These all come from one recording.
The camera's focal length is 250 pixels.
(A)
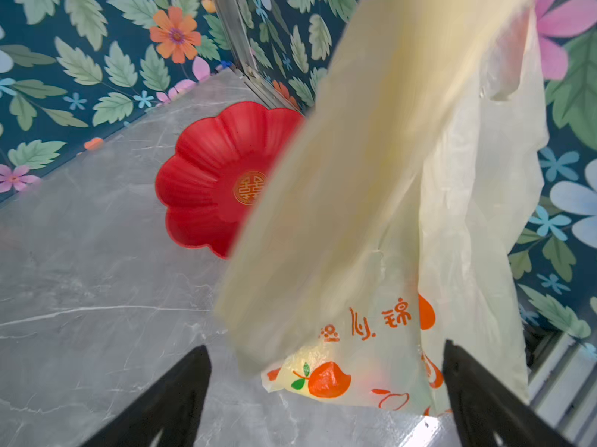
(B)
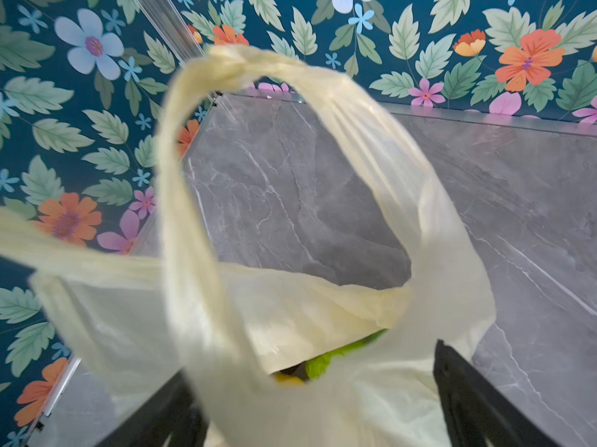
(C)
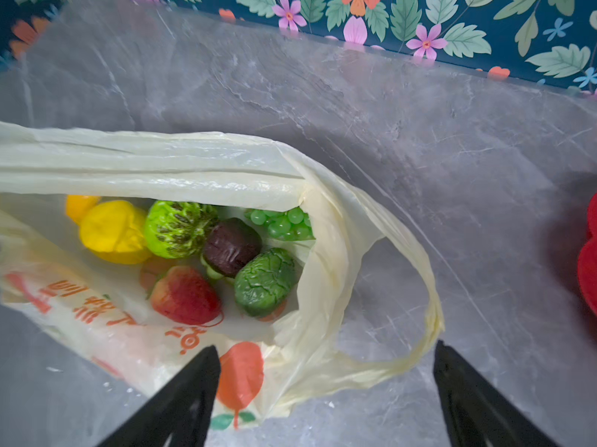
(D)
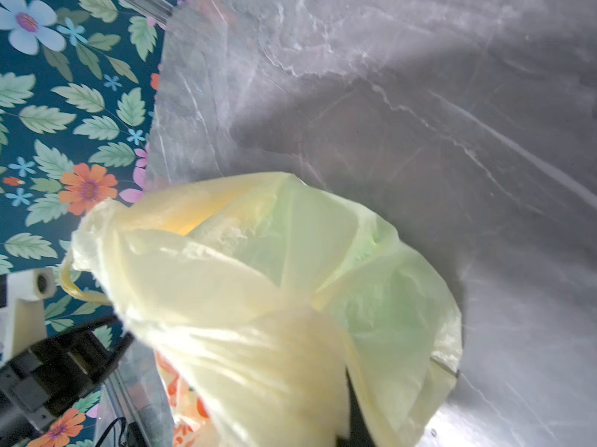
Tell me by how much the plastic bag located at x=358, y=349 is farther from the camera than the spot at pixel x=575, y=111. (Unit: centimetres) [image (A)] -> 8.6 centimetres
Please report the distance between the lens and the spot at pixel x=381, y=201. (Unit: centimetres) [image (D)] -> 19.1 centimetres
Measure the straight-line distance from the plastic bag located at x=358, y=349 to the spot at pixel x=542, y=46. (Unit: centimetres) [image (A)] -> 26.3 centimetres
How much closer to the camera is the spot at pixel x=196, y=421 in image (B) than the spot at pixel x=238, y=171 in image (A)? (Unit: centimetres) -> 35.0 centimetres
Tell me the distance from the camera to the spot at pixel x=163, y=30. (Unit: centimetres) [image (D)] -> 59.0 centimetres
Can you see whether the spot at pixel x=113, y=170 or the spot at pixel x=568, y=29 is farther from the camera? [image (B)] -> the spot at pixel x=113, y=170
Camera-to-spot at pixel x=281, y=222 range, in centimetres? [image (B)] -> 42.1 centimetres
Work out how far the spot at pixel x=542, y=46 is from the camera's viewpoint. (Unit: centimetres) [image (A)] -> 14.8 centimetres
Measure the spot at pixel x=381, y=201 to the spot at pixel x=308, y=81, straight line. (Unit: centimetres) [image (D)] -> 14.4 centimetres
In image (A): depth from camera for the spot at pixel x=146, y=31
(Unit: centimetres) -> 45.9 centimetres
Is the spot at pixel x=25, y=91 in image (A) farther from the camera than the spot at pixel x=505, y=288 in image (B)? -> yes
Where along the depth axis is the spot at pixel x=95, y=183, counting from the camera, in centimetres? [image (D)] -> 57.9 centimetres
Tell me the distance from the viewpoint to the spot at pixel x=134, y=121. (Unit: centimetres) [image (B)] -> 51.0 centimetres
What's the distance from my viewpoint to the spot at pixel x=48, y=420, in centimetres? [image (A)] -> 35.1 centimetres
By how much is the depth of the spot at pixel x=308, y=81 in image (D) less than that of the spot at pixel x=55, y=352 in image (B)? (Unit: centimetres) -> 24.0 centimetres
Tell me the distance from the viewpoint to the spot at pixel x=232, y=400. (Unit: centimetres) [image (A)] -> 32.1 centimetres
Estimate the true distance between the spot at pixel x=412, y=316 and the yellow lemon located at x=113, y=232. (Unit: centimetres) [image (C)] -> 33.4 centimetres
